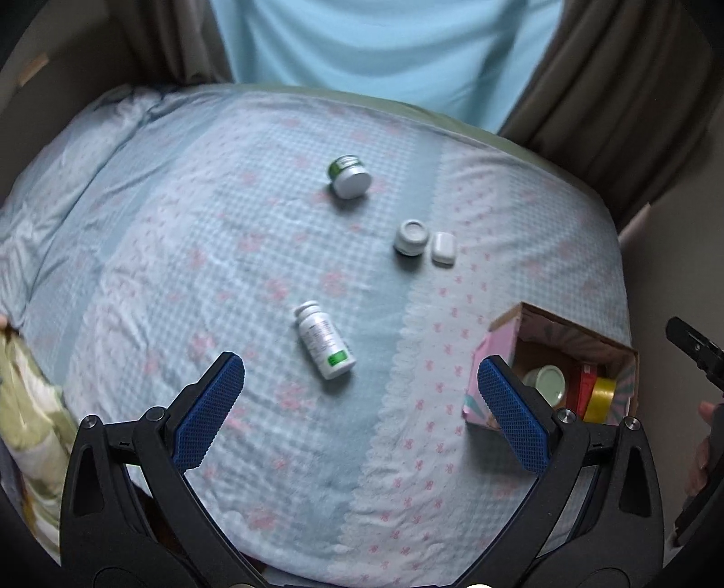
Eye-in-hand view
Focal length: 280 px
Along the viewing direction, how far away is the green-labelled jar at x=348, y=176? (in metres) Number only.
0.457

Along the viewing direction, how far away is the white case at x=443, y=247? (in metres) Number only.
0.464

Along the viewing direction, how far away is the red carton at x=583, y=389? (in metres) Number only.
0.334

Along the viewing direction, how far away is the bed at x=226, y=253? (in metres) Number only.
0.443

Along the viewing direction, how far away is the surface at x=554, y=423? (in metres) Number only.
0.061

